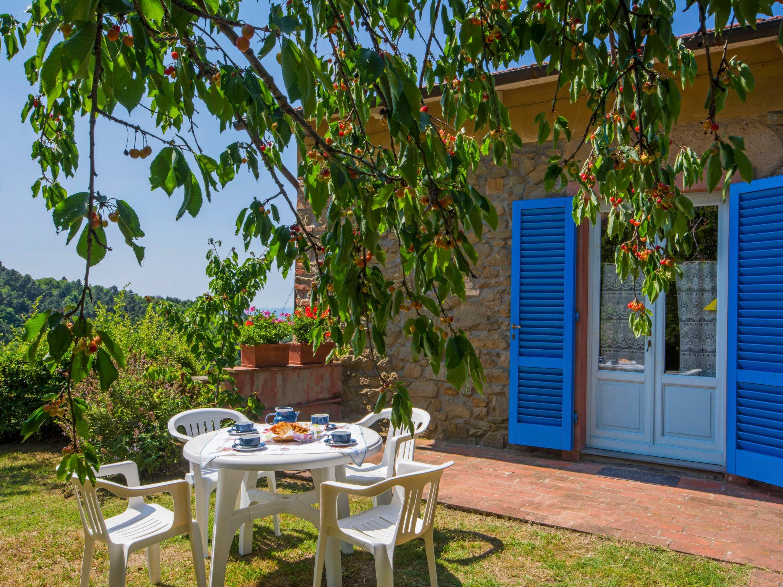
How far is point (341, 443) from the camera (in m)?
3.04
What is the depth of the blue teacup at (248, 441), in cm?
295.1
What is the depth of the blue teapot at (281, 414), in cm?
362.5
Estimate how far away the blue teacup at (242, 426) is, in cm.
328.1
